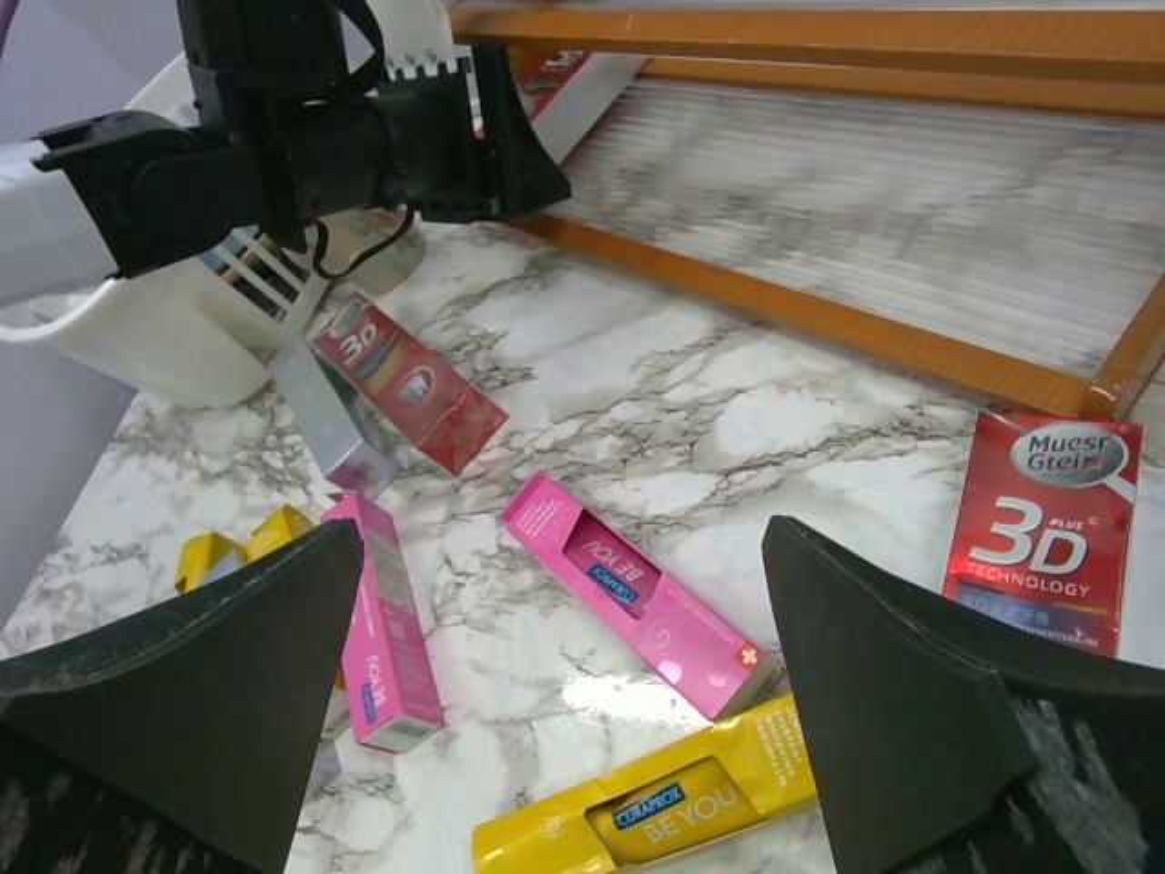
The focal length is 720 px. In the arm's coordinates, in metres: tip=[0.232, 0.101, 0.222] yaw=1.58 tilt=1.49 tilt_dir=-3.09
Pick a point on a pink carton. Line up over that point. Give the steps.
Pink carton: pixel (714, 665)
Spot straight below the gripper: (806, 735)
Gap right in the image: about -0.026 m
Gap up in the image: about 0.025 m
Image right, in the arm's axes = (cos(yaw), sin(yaw)) = (cos(1.58), sin(1.58)) = (-0.009, 1.000)
Image up, in the arm's axes = (-sin(yaw), cos(yaw)) = (-1.000, -0.009)
Move = gap right * image right + gap up * image up = -0.026 * (-0.009, 1.000) + 0.025 * (-1.000, -0.009) = (-0.025, -0.026) m
Target = tip + move = (0.232, 0.101) + (-0.025, -0.026) = (0.207, 0.075) m
Length of the move = sqrt((-0.025)^2 + (-0.026)^2) = 0.036 m
Lined up already (within 0.02 m)? 0.036 >= 0.02, so no
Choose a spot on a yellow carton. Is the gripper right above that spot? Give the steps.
Yellow carton: pixel (738, 774)
Spot straight below the gripper: (806, 735)
Gap right in the image: about -0.021 m
Gap up in the image: about -0.019 m
Image right, in the arm's axes = (cos(yaw), sin(yaw)) = (cos(1.58), sin(1.58)) = (-0.009, 1.000)
Image up, in the arm's axes = (-sin(yaw), cos(yaw)) = (-1.000, -0.009)
Move = gap right * image right + gap up * image up = -0.021 * (-0.009, 1.000) + (-0.019) * (-1.000, -0.009) = (0.019, -0.021) m
Target = tip + move = (0.232, 0.101) + (0.019, -0.021) = (0.251, 0.080) m
Length of the move = sqrt(0.019^2 + (-0.021)^2) = 0.028 m
Lined up (within 0.02 m)? 0.028 >= 0.02, so no
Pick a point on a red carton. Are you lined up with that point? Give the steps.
Red carton: pixel (1049, 492)
Spot straight below the gripper: (806, 735)
Gap right in the image: about 0.115 m
Gap up in the image: about 0.066 m
Image right, in the arm's axes = (cos(yaw), sin(yaw)) = (cos(1.58), sin(1.58)) = (-0.009, 1.000)
Image up, in the arm's axes = (-sin(yaw), cos(yaw)) = (-1.000, -0.009)
Move = gap right * image right + gap up * image up = 0.115 * (-0.009, 1.000) + 0.066 * (-1.000, -0.009) = (-0.067, 0.114) m
Target = tip + move = (0.232, 0.101) + (-0.067, 0.114) = (0.165, 0.215) m
Length of the move = sqrt((-0.067)^2 + 0.114^2) = 0.132 m
Lined up (within 0.02 m)? 0.132 >= 0.02, so no
